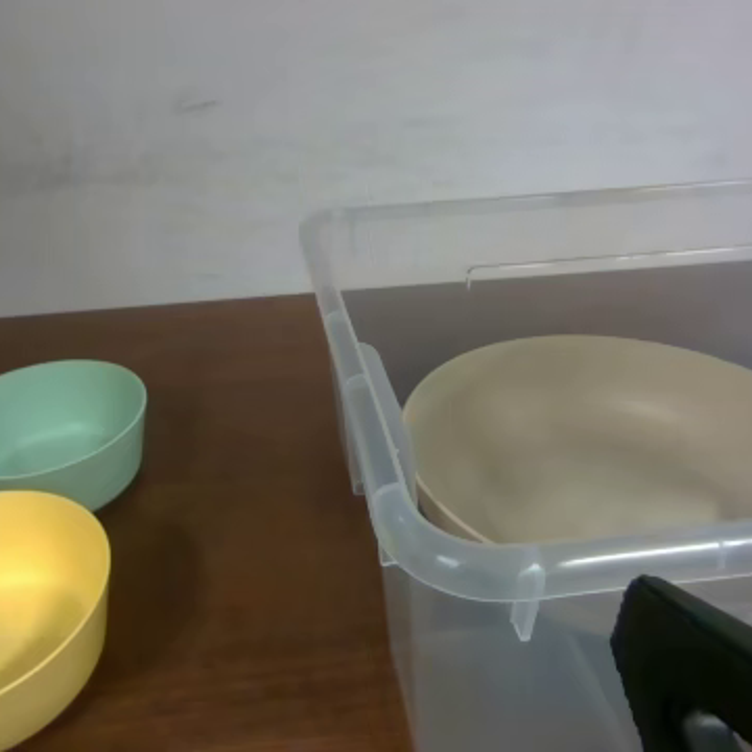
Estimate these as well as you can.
Operator: Measured horizontally, which side edge of the photo is a shorter distance from the container @ 719,270: right or left?
Robot: right
Operator: Would nudging the camera leftward bring the yellow bowl @ 13,544 closer to the middle of the view?
Robot: yes
